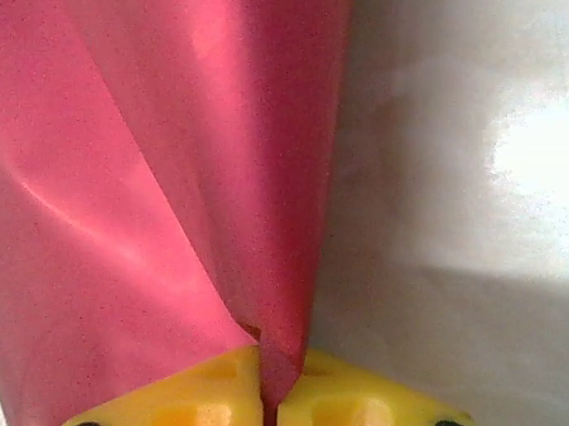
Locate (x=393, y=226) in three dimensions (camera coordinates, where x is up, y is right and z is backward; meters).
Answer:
(-0.002, 0.019, -0.088)

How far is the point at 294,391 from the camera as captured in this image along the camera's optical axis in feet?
0.243

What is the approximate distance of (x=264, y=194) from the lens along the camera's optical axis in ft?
0.244

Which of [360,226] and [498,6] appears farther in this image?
[360,226]

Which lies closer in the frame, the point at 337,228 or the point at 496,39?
the point at 496,39

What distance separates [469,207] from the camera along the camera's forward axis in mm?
79

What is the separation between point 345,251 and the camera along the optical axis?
9.7cm

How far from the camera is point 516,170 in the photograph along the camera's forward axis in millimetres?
73

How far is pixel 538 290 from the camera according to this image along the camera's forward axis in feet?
0.244

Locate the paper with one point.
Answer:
[150,126]

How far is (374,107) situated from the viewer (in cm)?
8.7

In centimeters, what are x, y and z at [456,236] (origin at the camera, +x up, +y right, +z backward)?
(-0.4, 2.8, -8.1)

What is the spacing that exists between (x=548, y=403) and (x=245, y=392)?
1.78 inches

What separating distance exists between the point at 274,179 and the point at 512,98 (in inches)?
1.43

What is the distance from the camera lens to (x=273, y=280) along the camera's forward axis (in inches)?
3.05
